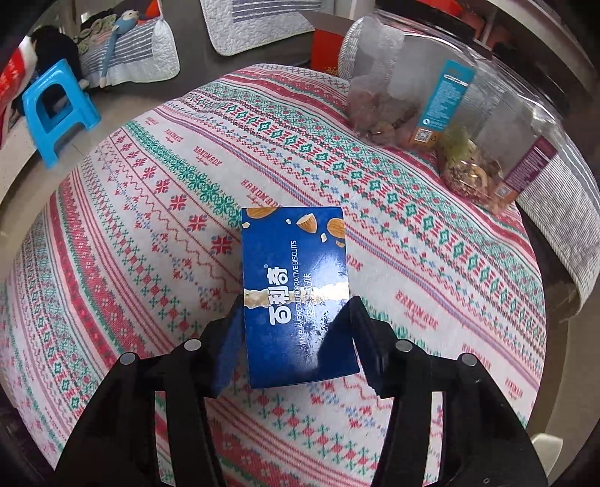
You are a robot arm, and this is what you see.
Question: Does the stiff blue biscuit box at pixel (297,292) fit in 3 cm of space side to side?
a. Yes
b. No
Answer: b

Question: distance camera the stiff blue biscuit box at pixel (297,292)
a. 19.0 cm
b. 6.3 cm
c. 32.9 cm
d. 10.9 cm
Answer: d

